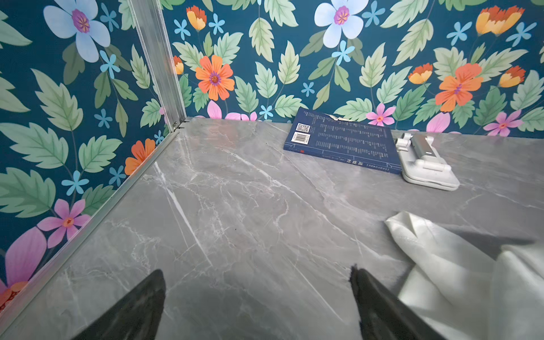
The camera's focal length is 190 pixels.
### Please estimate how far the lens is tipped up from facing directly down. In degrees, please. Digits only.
51

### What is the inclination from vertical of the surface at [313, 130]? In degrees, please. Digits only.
88

